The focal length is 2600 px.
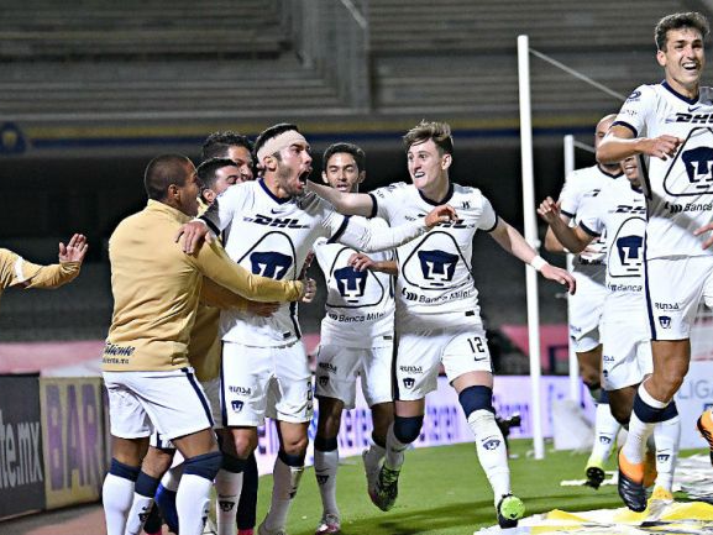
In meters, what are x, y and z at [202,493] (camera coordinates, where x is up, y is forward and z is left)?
(-1.12, 12.89, 0.76)

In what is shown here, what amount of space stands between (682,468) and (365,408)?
10935 mm

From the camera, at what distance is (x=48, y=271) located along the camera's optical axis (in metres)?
16.5

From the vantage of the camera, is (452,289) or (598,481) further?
(598,481)

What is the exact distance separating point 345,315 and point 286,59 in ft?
108

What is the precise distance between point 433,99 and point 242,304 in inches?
1348

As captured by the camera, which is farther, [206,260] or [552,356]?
[552,356]

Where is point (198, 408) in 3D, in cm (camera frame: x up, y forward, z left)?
(-69, 1272, 77)

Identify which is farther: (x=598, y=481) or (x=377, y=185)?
(x=377, y=185)

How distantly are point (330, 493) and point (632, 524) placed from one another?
2.85 meters

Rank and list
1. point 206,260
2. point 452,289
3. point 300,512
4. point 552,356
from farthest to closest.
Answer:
point 552,356 → point 300,512 → point 452,289 → point 206,260

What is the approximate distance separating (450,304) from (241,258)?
203cm

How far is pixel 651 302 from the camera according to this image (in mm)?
14683

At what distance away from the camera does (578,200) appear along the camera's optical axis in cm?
2058

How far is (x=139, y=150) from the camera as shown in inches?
1813

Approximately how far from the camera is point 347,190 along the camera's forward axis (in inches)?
702

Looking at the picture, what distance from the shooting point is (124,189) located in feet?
161

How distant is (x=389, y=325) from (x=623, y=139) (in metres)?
4.11

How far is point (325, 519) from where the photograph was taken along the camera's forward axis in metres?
17.0

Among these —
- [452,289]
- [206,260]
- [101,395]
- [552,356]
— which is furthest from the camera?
[552,356]

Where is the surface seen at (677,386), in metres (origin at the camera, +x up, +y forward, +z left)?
(-0.67, 14.67, -1.81)

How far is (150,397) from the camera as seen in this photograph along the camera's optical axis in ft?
41.8

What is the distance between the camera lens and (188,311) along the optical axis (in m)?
13.0
